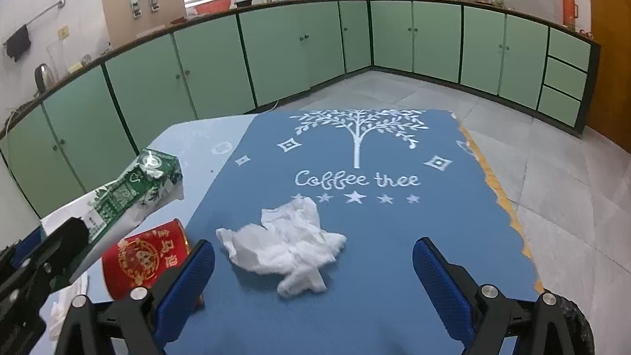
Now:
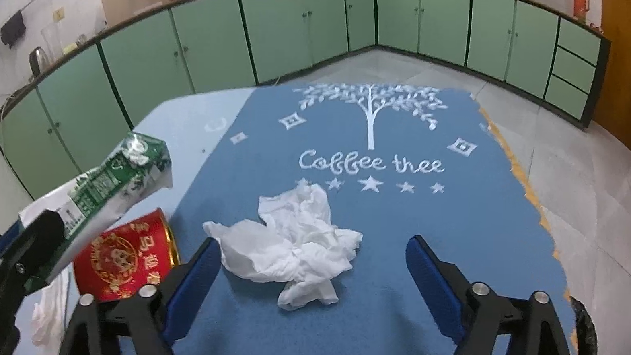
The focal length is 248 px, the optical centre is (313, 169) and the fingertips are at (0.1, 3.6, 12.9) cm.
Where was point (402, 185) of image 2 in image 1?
[382, 197]
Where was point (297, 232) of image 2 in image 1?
[292, 235]
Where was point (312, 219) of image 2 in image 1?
[304, 223]
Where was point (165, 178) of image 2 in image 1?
[177, 191]
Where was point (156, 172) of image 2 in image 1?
[169, 185]
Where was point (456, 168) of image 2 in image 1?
[432, 182]
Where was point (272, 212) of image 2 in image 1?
[273, 221]
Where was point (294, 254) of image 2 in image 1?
[290, 251]
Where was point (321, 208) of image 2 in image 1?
[312, 215]
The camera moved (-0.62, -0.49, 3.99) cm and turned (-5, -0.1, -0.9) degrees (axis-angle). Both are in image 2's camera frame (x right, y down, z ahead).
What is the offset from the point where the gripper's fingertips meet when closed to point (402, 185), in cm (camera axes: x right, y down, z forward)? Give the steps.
In image 1: (382, 197)
Lens distortion: too large to triangulate
Depth by eye ≈ 19.1 cm
Right of the camera ≈ 7.2 cm
Down from the camera ≈ 1.3 cm
Offset = (right, down, depth) - fingertips = (7.2, 1.3, 19.1) - (0.1, 3.6, 12.9) = (7.1, -2.3, 6.2) cm
Between the fingers? no
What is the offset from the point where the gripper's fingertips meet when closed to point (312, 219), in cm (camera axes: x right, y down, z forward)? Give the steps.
In image 1: (304, 223)
Lens distortion: small
Corrected for the turn = (304, 223) rotated by (5, 0.1, 0.9) degrees = (304, 201)
Parallax in y = 201 - 219 = -18 px
Pixels from centre = 201 - 169 = 32 px
Depth = (focal length · move down - pixels from centre · move ahead) / parallax = (248 · (-0.49) - 32 · 3.99) / (-18) = (-121.52 - 127.68) / (-18) = -249.2 / (-18) = 13.8 cm
Right of the camera = (x - centre x) · depth / focal length = (312 - 313) · 13.8 / 248 = -0.1 cm
Down from the camera = (y - centre y) · depth / focal length = (219 - 169) · 13.8 / 248 = 2.8 cm
Offset = (right, down, depth) - fingertips = (-0.1, 2.8, 13.8) - (0.1, 3.6, 12.9) = (-0.2, -0.8, 0.9) cm
Between the fingers? maybe
